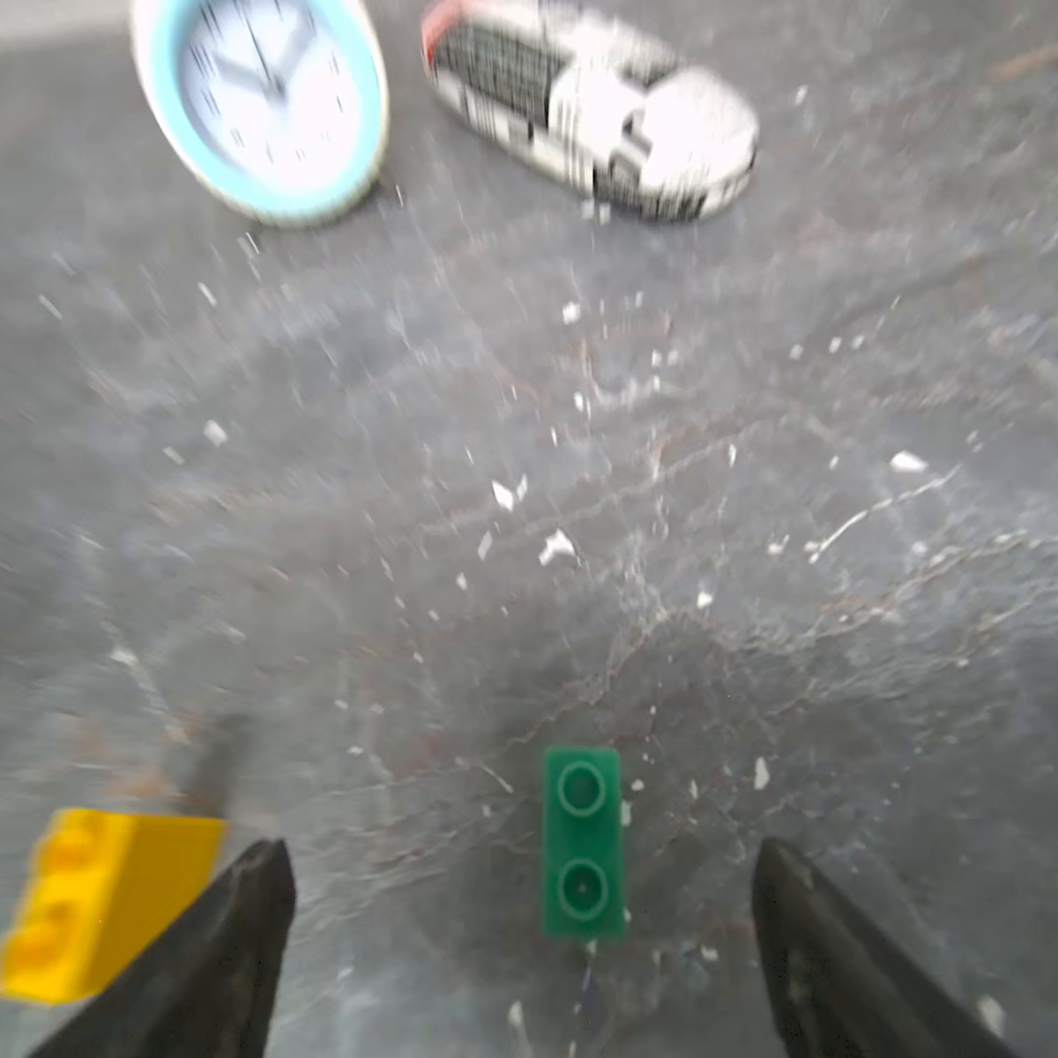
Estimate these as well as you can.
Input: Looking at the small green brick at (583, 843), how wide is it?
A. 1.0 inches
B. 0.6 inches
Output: B
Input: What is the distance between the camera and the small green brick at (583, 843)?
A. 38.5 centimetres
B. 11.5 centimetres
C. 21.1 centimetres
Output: B
